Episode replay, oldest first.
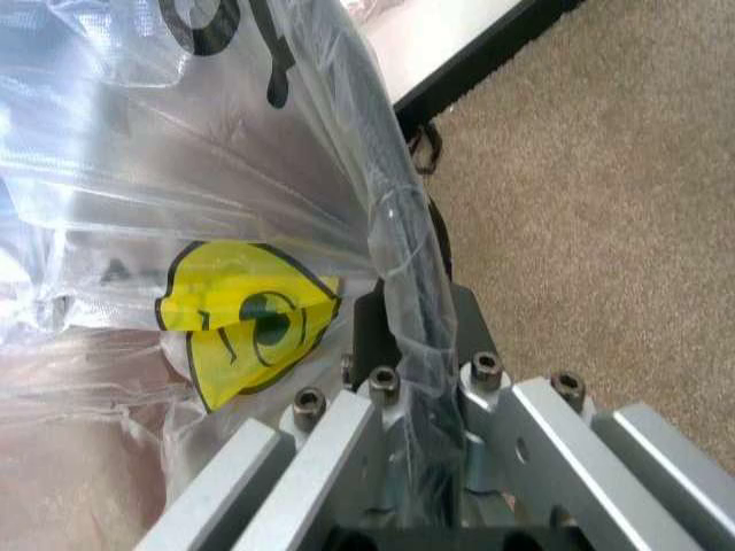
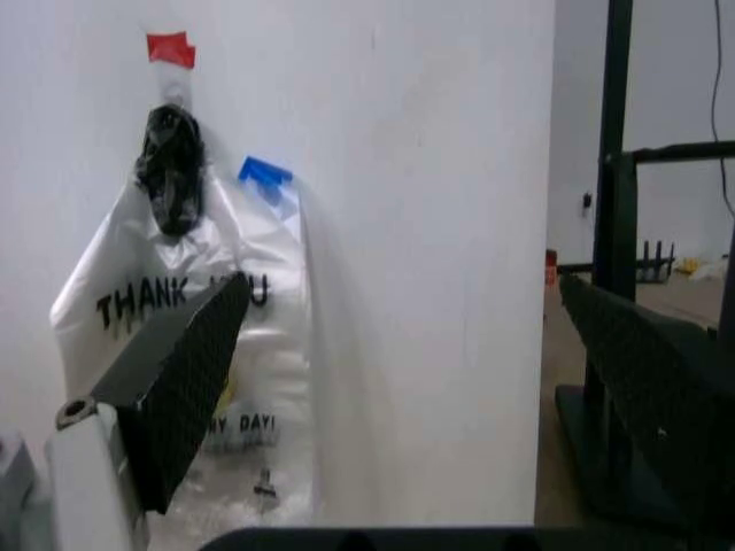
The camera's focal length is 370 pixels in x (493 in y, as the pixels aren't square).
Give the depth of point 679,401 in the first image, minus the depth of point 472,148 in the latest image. -0.182m.
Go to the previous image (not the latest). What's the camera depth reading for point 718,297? 0.326m.
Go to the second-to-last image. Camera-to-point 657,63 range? 0.395m.
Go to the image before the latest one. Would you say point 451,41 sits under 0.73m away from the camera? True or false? True.
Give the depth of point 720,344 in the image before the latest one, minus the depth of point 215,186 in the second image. -0.156m.
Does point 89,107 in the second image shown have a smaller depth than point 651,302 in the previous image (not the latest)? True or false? False.
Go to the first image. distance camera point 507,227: 0.431m.
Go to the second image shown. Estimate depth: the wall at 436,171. 0.507m.
